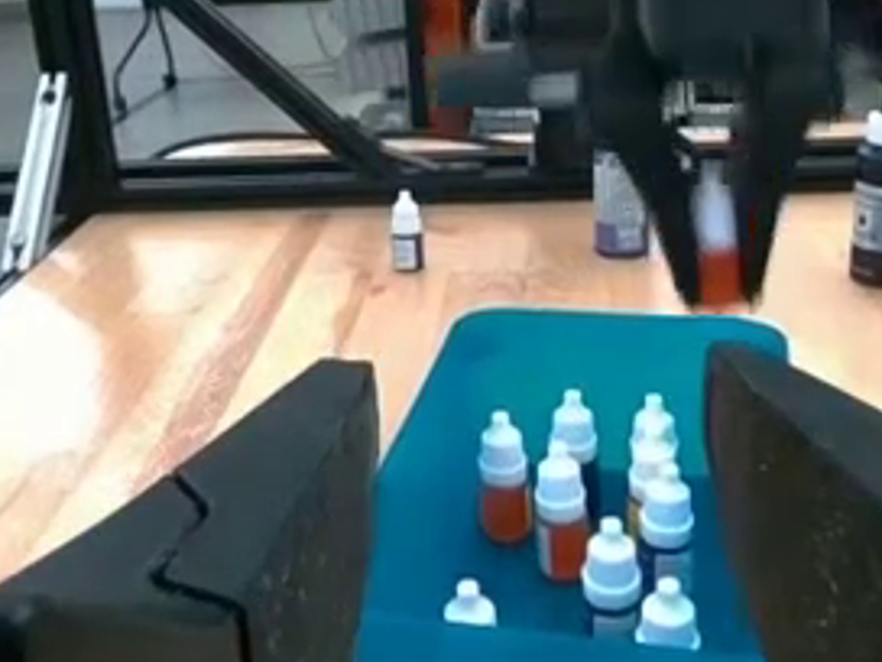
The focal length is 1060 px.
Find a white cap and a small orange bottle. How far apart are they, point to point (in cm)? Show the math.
White cap: at (666, 614), depth ≈ 32.5 cm
Small orange bottle: at (507, 472), depth ≈ 39.1 cm
Offset in the image plane ≈ 5.3 cm
Depth offset = 39.1 - 32.5 = 6.6 cm
Straight-line distance = sqrt(offset in the image plane^2 + depth offset^2) = sqrt(5.3^2 + 6.6^2) = 8.5 cm
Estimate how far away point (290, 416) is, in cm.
8.4
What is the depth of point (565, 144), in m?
0.788
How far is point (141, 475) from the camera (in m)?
0.465
